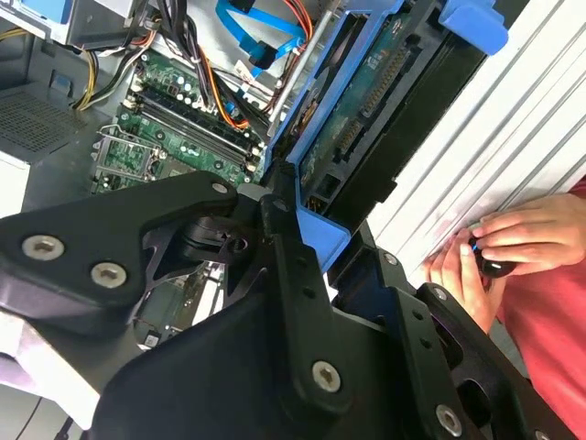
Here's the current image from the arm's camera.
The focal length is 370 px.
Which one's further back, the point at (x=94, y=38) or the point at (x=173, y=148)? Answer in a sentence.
The point at (x=173, y=148) lies farther out.
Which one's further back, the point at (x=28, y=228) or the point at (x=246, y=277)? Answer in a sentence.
The point at (x=246, y=277) lies farther out.
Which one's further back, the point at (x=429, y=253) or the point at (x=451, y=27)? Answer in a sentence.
The point at (x=429, y=253) lies farther out.
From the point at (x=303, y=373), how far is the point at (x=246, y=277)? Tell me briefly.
Close to 45 millimeters.
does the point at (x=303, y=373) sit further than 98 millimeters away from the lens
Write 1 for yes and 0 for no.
0
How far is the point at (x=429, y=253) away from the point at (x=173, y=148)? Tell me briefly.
~374 millimeters
